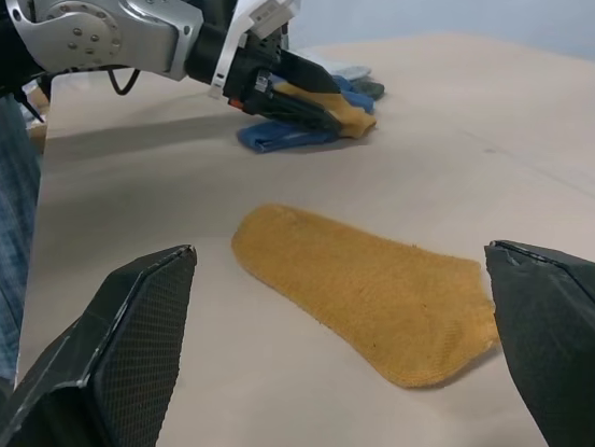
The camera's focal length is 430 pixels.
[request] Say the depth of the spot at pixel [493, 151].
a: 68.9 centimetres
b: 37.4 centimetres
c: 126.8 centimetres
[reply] b
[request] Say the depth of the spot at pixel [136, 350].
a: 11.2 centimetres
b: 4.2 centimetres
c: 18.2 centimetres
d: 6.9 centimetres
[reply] d
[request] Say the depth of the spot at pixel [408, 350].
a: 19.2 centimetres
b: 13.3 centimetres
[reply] a
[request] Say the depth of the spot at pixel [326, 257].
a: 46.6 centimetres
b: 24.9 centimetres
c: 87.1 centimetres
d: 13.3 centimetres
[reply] b
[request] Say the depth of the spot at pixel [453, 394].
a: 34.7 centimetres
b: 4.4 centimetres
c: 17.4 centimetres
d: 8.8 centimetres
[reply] c
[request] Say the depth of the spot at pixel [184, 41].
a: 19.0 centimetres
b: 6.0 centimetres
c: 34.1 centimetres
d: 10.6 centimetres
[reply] c
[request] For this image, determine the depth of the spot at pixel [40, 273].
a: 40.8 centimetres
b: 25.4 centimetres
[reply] b
